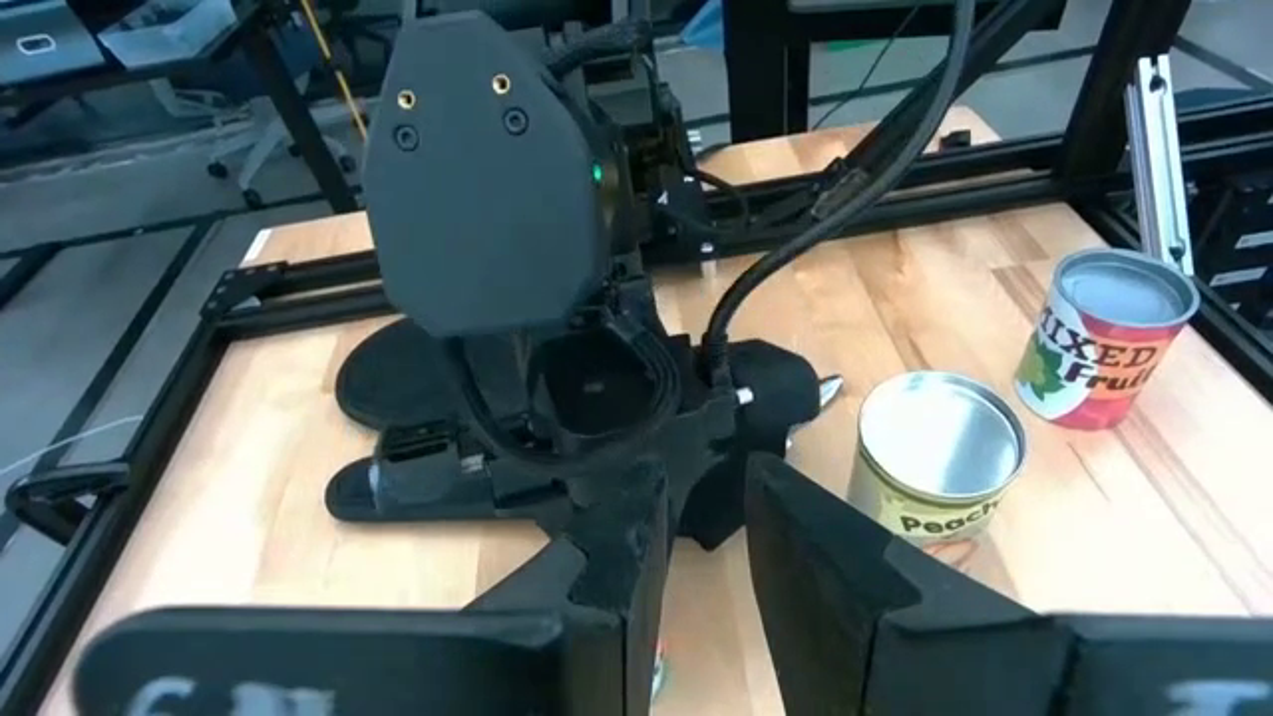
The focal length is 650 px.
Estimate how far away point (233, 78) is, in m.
2.164
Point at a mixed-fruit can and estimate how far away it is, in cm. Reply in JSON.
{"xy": [1104, 339], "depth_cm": 32.7}
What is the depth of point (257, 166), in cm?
252.3
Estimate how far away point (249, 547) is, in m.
0.403
